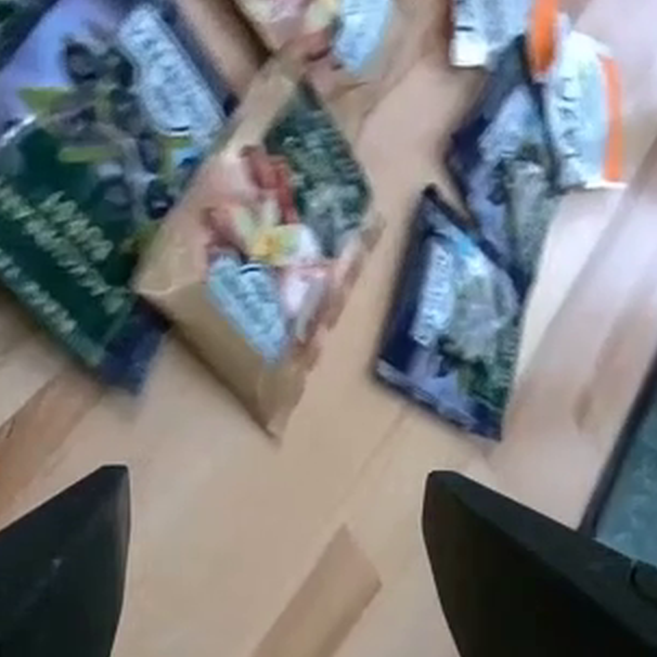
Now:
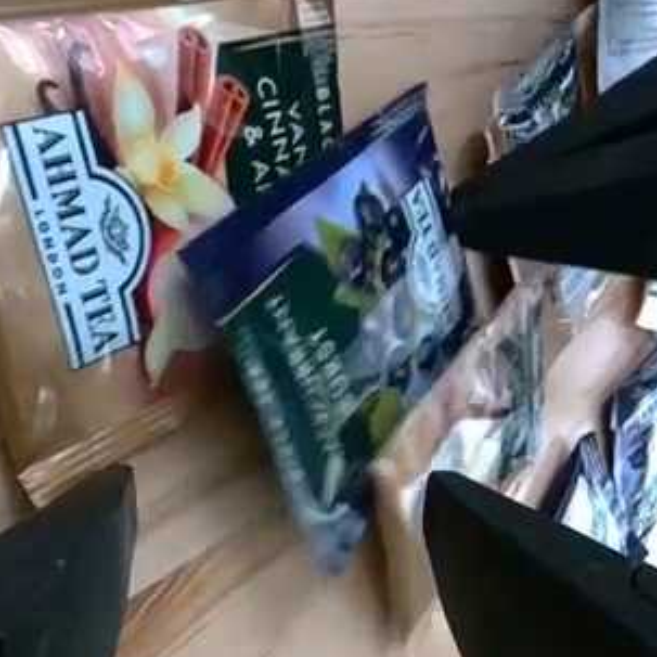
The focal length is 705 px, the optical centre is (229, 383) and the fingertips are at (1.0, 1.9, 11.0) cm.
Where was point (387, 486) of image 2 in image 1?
[171, 303]
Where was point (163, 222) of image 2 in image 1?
out of view
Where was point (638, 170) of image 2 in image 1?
out of view
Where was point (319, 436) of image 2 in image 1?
[84, 286]
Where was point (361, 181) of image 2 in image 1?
[62, 35]
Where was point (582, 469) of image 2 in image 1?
[429, 224]
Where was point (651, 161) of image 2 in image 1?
out of view
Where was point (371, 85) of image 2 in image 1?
out of view
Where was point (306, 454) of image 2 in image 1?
[74, 304]
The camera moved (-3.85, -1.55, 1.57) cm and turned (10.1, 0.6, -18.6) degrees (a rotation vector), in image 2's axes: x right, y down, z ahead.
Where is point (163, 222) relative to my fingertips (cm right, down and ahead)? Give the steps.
Match in image 1: out of view, so can't triangulate
Depth by eye ≈ 10.4 cm
Right of the camera = (x - centre x) × depth / focal length = (163 - 229) × 10.4 / 705 = -1.0 cm
Down from the camera = (y - centre y) × depth / focal length = (222 - 383) × 10.4 / 705 = -2.4 cm
Offset = (right, down, depth) - fingertips = (-1.0, -2.4, 10.4) - (1.0, 1.9, 11.0) = (-2.0, -4.3, -0.6) cm
Would the fingertips close on that exact spot? no
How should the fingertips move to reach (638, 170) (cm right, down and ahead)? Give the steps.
Match in image 1: out of view, so can't triangulate
Depth by eye ≈ 12.5 cm
Right of the camera = (x - centre x) × depth / focal length = (638 - 229) × 12.5 / 705 = 7.3 cm
Down from the camera = (y - centre y) × depth / focal length = (170 - 383) × 12.5 / 705 = -3.8 cm
Offset = (right, down, depth) - fingertips = (7.3, -3.8, 12.5) - (1.0, 1.9, 11.0) = (6.3, -5.7, 1.5) cm
Would the fingertips close on that exact spot? no
